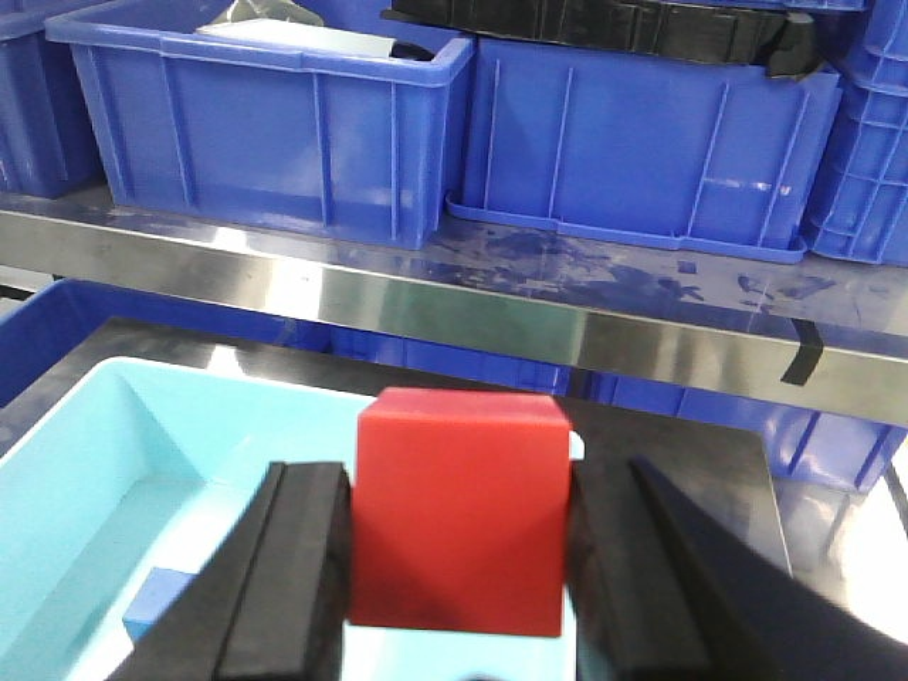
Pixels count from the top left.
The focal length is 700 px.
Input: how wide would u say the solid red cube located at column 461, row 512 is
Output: 3.3 centimetres
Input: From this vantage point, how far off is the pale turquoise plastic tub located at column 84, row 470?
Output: 44.4 centimetres
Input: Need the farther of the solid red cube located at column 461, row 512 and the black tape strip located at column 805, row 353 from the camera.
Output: the black tape strip
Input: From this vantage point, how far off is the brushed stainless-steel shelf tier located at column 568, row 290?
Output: 58.3 centimetres
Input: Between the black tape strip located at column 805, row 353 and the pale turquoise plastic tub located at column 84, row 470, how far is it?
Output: 50.9 centimetres
